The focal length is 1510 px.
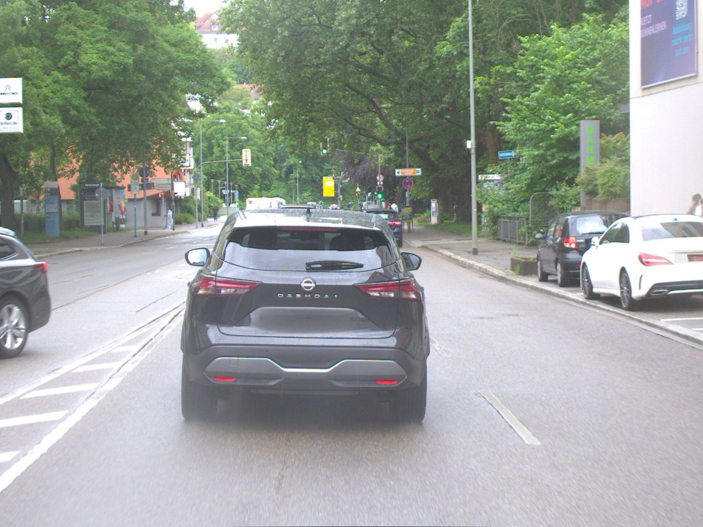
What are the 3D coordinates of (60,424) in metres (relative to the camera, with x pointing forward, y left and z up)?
(11.73, 2.26, -1.25)

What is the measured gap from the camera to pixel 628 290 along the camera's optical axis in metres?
23.2

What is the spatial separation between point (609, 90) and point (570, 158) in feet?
9.23

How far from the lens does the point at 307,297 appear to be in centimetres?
1012

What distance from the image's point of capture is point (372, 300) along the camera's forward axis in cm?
1024

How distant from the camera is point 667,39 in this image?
36.2 m

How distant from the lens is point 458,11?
69483 millimetres

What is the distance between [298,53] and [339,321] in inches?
2611

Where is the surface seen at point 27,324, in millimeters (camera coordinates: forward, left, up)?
(15691, 3376, -631)

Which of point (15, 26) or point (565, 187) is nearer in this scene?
point (565, 187)

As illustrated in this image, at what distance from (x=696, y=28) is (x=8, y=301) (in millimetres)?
22723

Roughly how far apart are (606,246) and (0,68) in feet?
85.5

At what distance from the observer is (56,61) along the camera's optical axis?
62.8 meters

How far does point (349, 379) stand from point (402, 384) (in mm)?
367

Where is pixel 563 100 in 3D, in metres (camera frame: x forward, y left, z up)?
(49.47, -6.98, 5.32)

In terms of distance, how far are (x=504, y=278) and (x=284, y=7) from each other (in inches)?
1615

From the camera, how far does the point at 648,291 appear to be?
22.3 metres

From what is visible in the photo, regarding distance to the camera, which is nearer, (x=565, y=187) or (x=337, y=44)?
(x=565, y=187)

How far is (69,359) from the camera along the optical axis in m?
16.1

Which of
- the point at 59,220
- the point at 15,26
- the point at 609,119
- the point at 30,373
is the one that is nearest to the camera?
the point at 30,373

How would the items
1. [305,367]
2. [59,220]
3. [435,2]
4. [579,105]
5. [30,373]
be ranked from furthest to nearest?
1. [59,220]
2. [435,2]
3. [579,105]
4. [30,373]
5. [305,367]

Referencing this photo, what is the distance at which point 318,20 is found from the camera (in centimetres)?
7580

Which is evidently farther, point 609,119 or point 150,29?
point 150,29
